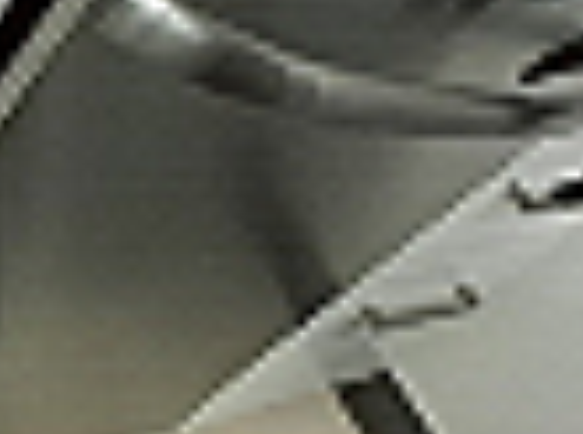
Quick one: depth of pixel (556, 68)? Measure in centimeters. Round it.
approx. 65 cm
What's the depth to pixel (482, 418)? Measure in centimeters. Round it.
approx. 153 cm
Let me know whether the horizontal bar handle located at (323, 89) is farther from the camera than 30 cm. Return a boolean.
true
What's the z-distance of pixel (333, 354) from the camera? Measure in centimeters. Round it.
approx. 133 cm
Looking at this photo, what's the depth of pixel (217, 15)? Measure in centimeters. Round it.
approx. 43 cm
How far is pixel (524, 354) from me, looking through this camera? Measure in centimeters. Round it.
approx. 148 cm
